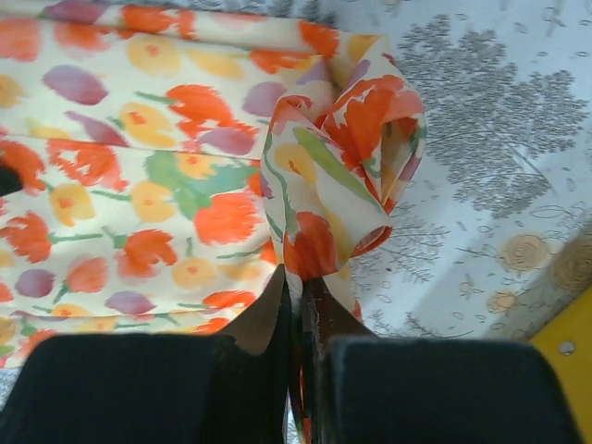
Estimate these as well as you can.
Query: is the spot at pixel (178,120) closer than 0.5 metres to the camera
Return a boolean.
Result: true
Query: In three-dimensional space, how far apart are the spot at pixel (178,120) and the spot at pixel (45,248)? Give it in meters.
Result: The spot at pixel (178,120) and the spot at pixel (45,248) are 0.125 metres apart.
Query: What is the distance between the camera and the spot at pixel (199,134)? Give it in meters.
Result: The spot at pixel (199,134) appears at a camera distance of 0.214 metres.
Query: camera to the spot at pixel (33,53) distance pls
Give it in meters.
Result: The camera sees the spot at pixel (33,53) at a depth of 0.201 metres.
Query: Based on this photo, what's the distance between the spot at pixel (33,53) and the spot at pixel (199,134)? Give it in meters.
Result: The spot at pixel (199,134) lies at a distance from the spot at pixel (33,53) of about 0.098 metres.
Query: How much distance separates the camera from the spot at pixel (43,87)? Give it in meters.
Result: Relative to the camera, the spot at pixel (43,87) sits at a depth of 0.206 metres.
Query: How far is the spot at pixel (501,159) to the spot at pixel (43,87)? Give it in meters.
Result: The 3D distance between the spot at pixel (501,159) and the spot at pixel (43,87) comes to 0.271 metres.
